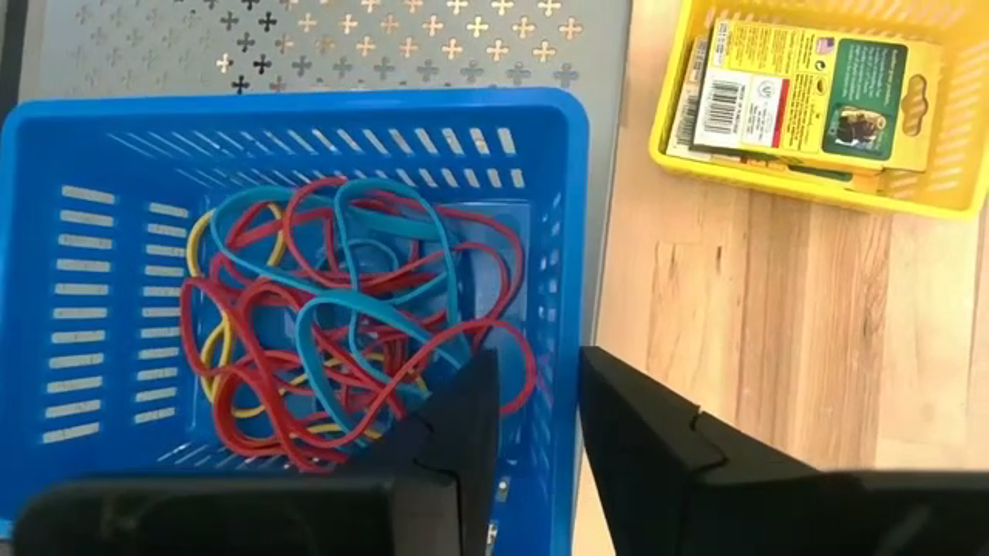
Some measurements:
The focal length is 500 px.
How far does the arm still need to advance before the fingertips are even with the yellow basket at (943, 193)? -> around 148 mm
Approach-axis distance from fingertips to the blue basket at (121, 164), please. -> around 85 mm
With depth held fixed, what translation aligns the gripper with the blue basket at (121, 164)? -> 146 mm left and 35 mm up
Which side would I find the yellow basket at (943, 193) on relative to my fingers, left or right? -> right
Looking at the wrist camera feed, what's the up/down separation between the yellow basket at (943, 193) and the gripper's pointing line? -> 13 mm up
